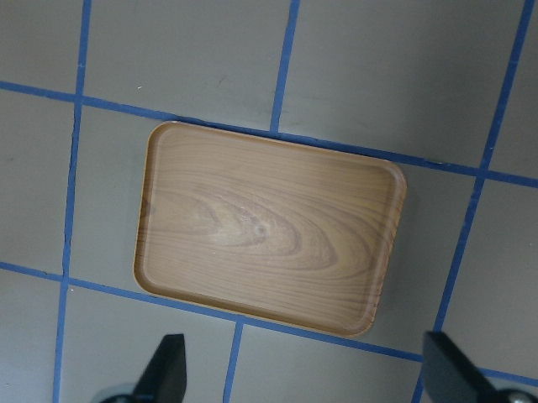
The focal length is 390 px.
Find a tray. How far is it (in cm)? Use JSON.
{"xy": [271, 230], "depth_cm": 47.5}
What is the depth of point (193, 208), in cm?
48.0
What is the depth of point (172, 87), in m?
0.459
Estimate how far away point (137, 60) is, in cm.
45.8
